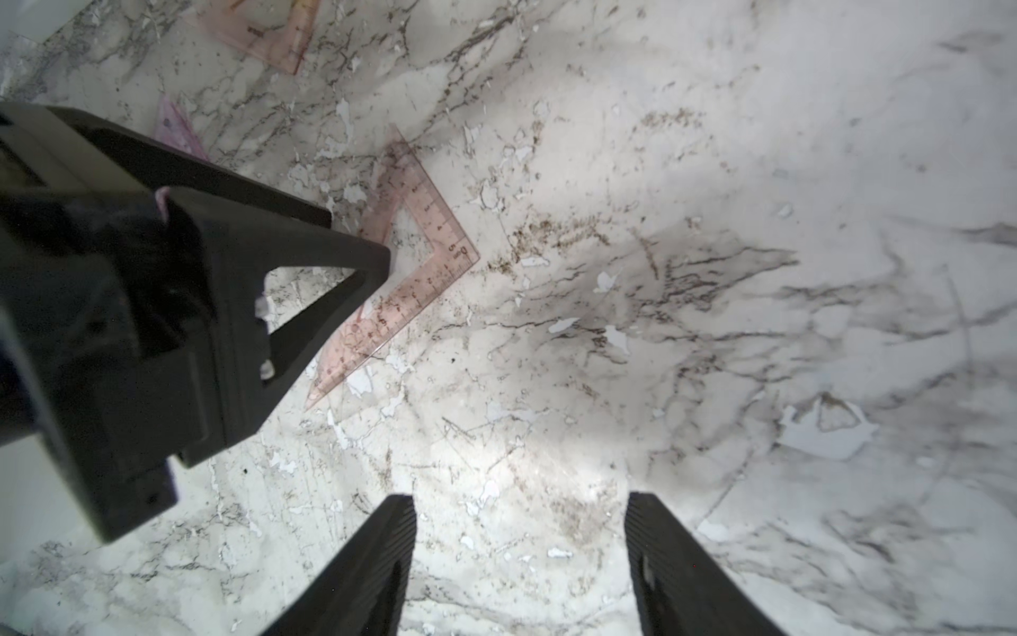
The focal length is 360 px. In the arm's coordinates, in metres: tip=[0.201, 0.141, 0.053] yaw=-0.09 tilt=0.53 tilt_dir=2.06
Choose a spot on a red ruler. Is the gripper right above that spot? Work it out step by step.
Red ruler: pixel (404, 186)
Spot straight below the gripper: (551, 447)
Offset right in the image ≈ -0.065 m
Offset up in the image ≈ 0.102 m
Image right, in the arm's axes = (cos(yaw), sin(yaw)) = (cos(-0.09), sin(-0.09)) = (0.996, -0.090)
Image up, in the arm's axes = (-sin(yaw), cos(yaw)) = (0.090, 0.996)
Move = offset right × image right + offset up × image up = -0.065 × (0.996, -0.090) + 0.102 × (0.090, 0.996) = (-0.056, 0.107) m
New position = tip + move = (0.201, 0.141) + (-0.056, 0.107) = (0.145, 0.248) m
Length of the move = √((-0.056)² + 0.107²) = 0.121 m
Lined up (within 0.02 m)? 0.121 ≥ 0.02, so no
